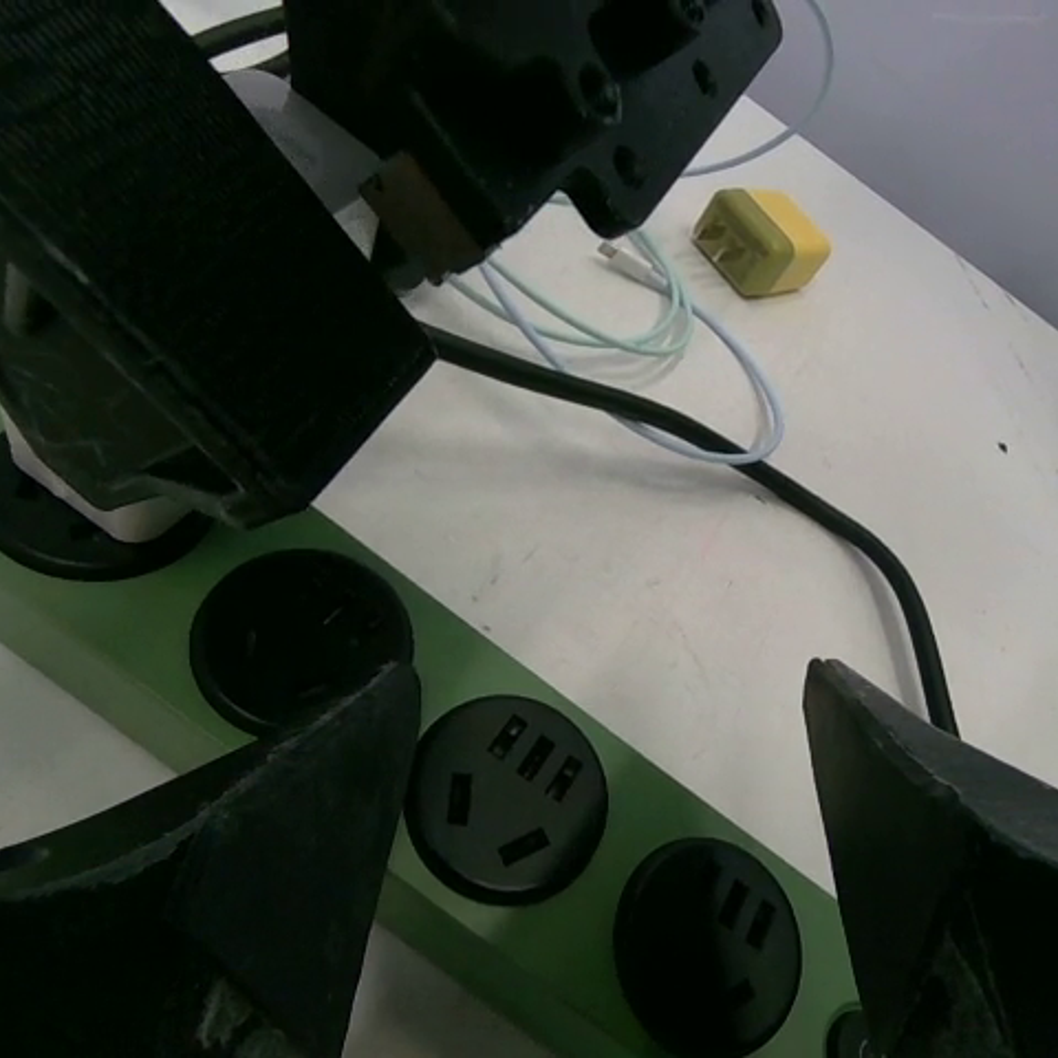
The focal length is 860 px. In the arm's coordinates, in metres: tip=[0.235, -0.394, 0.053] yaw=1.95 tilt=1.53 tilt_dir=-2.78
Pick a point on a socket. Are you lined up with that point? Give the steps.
Socket: pixel (508, 792)
Where the gripper would land if lowered vertically: (563, 733)
Offset right in the picture ~ -0.010 m
Offset up in the picture ~ -0.013 m
Picture right, in the arm's axes = (cos(yaw), sin(yaw)) = (cos(1.95), sin(1.95)) = (-0.370, 0.929)
Picture up, in the arm's axes = (-sin(yaw), cos(yaw)) = (-0.929, -0.370)
Move = offset right * picture right + offset up * picture up = -0.010 * (-0.370, 0.929) + (-0.013) * (-0.929, -0.370) = (0.016, -0.004) m
New position = tip + move = (0.235, -0.394) + (0.016, -0.004) = (0.251, -0.398) m
Length of the move = sqrt(0.016**2 + (-0.004)**2) = 0.016 m
Lined up (within 0.02 m)? 0.016 < 0.02, so yes
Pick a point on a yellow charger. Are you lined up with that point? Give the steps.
Yellow charger: pixel (759, 236)
Where the gripper would land if lowered vertically: (563, 733)
Offset right in the picture ~ 0.072 m
Offset up in the picture ~ 0.237 m
Picture right, in the arm's axes = (cos(yaw), sin(yaw)) = (cos(1.95), sin(1.95)) = (-0.370, 0.929)
Picture up, in the arm's axes = (-sin(yaw), cos(yaw)) = (-0.929, -0.370)
Move = offset right * picture right + offset up * picture up = 0.072 * (-0.370, 0.929) + 0.237 * (-0.929, -0.370) = (-0.247, -0.021) m
New position = tip + move = (0.235, -0.394) + (-0.247, -0.021) = (-0.012, -0.415) m
Length of the move = sqrt((-0.247)**2 + (-0.021)**2) = 0.248 m
Lined up (within 0.02 m)? 0.248 >= 0.02, so no
